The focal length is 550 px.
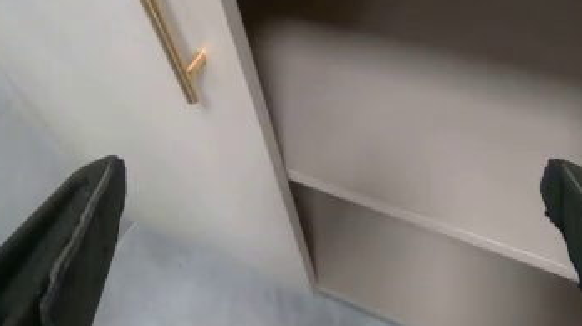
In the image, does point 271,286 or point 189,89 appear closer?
point 189,89

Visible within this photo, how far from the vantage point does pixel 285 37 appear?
693 mm

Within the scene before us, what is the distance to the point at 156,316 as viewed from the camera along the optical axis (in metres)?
0.937

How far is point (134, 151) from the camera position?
67.8cm

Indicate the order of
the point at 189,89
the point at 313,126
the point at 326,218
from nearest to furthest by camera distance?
the point at 189,89 < the point at 313,126 < the point at 326,218

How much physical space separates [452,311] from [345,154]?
30.0 cm

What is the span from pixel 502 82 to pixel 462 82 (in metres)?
0.043

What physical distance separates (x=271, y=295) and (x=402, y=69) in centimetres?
46.2

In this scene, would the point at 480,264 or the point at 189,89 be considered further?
the point at 480,264

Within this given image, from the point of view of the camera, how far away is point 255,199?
62.0 centimetres

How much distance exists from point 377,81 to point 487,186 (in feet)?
0.603

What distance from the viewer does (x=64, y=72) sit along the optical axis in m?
0.591

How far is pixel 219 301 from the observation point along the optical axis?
36.66 inches

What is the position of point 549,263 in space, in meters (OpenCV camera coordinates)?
(0.230, 0.089, 0.478)

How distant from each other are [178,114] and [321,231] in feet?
1.181

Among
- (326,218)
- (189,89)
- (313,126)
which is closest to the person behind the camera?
(189,89)

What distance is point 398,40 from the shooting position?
2.200 ft

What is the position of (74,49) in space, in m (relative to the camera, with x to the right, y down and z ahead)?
(-0.210, -0.110, 0.538)

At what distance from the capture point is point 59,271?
8.7cm

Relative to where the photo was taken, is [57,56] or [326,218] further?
[326,218]

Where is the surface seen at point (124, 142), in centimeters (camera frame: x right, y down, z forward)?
(-20.3, -2.4, 67.3)

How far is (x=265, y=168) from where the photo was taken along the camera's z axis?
1.807 feet

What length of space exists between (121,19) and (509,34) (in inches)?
17.52
